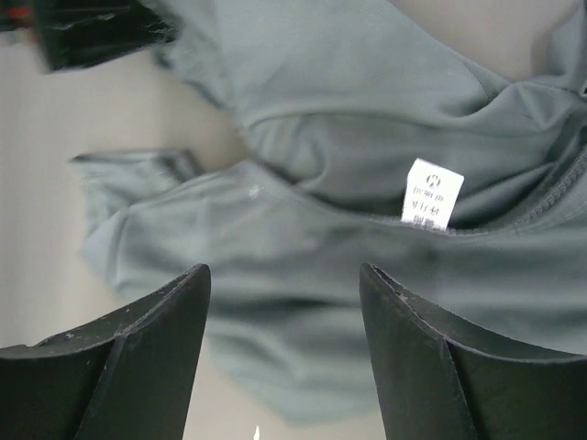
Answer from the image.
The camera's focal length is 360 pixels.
What depth does the camera see the spot at (404, 394) at? (in inches)
3.6 inches.
What depth does the camera see the spot at (327, 285) at? (in inches)
8.4 inches.
What depth does the camera see the spot at (454, 354) at? (in inches)
2.6 inches.
